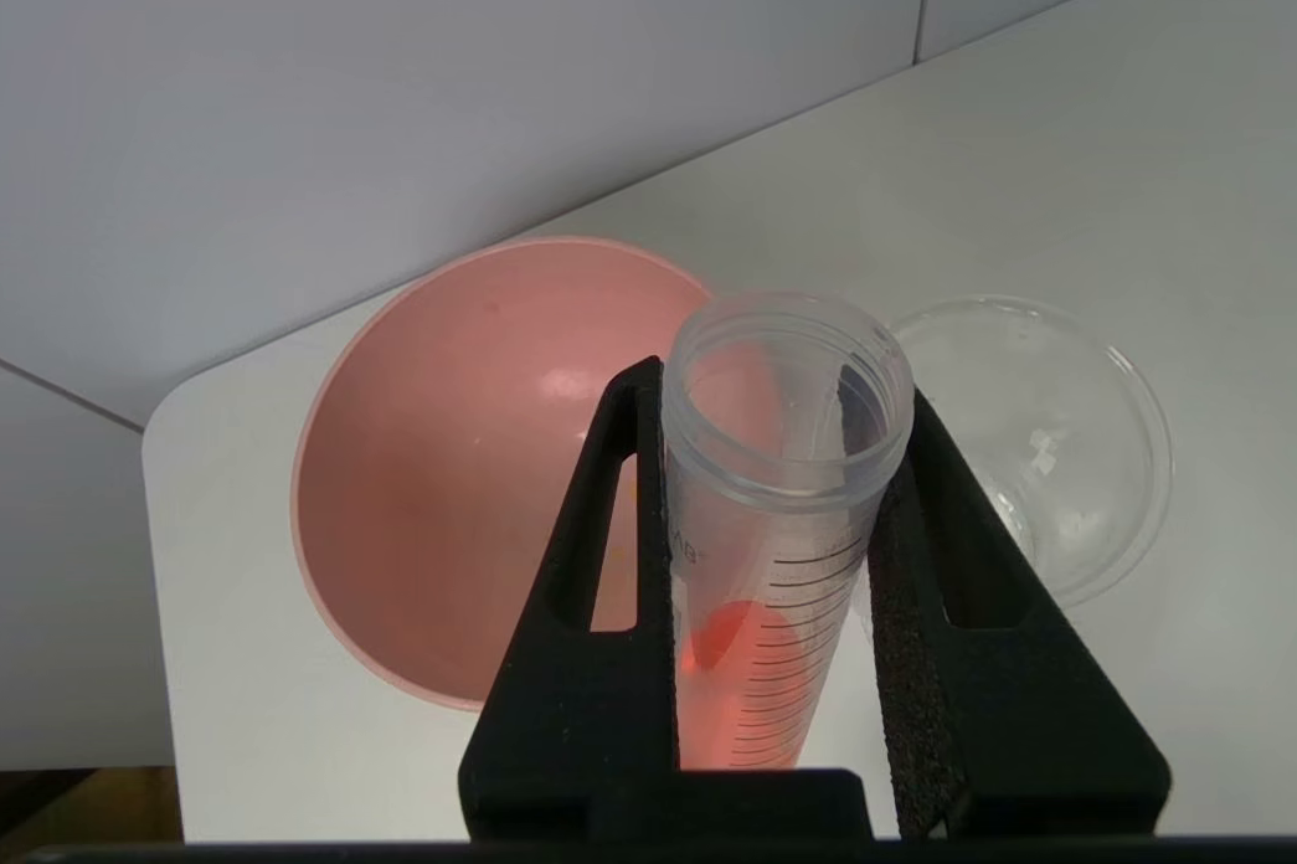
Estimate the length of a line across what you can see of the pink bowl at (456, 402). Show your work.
Real span ≈ 14.1 cm
Opposite edges: (345, 645), (572, 239)
Span in pixels = √((572 − 345)² + (645 − 239)²) = 465 px
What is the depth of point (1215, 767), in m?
0.249
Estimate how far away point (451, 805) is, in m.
0.278
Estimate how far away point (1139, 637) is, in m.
0.266
